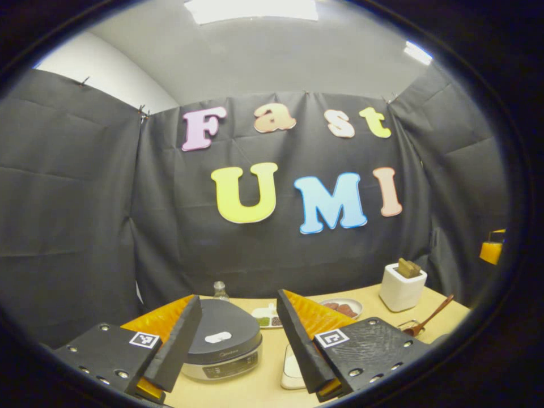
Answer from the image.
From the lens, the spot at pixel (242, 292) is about 817 mm away.
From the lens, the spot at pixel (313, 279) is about 829 mm away.
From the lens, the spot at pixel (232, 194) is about 883 mm away.
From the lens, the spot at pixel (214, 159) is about 930 mm away.
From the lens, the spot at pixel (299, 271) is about 836 mm away.
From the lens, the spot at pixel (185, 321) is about 89 mm away.
